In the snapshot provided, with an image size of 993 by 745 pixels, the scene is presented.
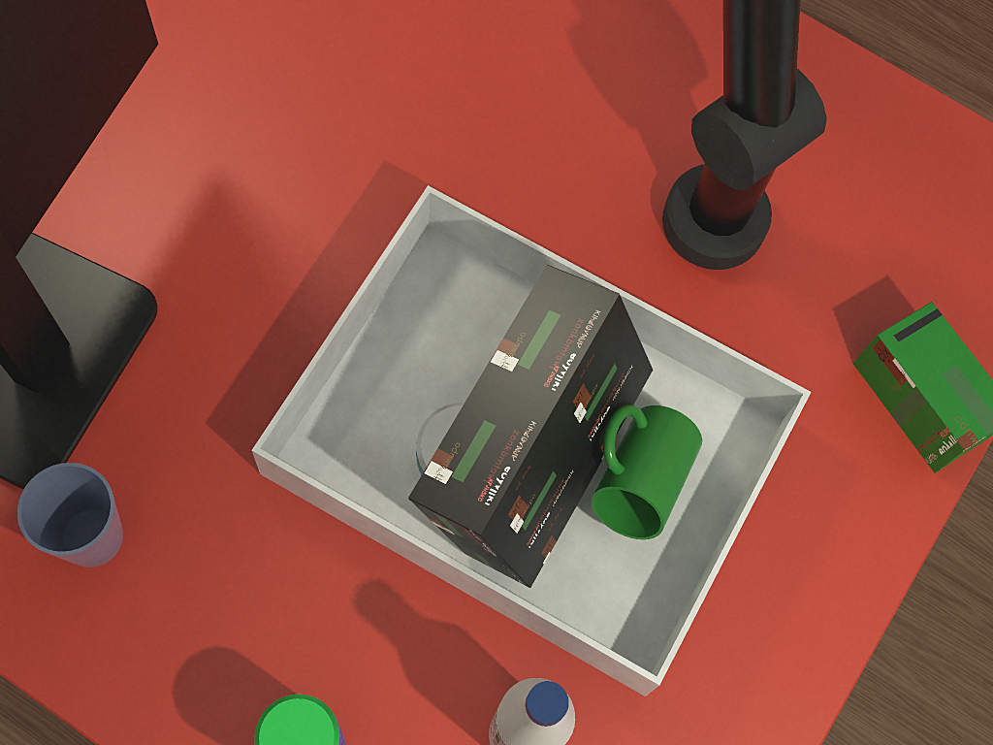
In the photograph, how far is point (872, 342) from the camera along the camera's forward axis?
1.302m

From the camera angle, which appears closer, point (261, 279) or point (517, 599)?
point (517, 599)

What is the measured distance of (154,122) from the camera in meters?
1.403

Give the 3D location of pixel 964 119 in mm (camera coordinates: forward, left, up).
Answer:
(1459, -486, 262)

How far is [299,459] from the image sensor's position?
4.230ft

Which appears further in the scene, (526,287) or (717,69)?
(717,69)

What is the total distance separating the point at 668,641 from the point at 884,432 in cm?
29.8

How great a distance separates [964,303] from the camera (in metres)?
1.387

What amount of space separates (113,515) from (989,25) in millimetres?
1897

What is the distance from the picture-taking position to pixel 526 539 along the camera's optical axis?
118.0 cm

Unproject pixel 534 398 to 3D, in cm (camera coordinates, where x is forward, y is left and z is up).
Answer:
(113.2, -3.1, -2.1)

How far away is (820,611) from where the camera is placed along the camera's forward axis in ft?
4.174

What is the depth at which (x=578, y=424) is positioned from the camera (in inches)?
46.49

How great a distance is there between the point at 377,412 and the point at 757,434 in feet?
1.174

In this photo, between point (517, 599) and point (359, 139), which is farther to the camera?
point (359, 139)

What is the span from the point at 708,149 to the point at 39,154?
0.564 meters

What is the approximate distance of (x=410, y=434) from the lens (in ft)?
4.278
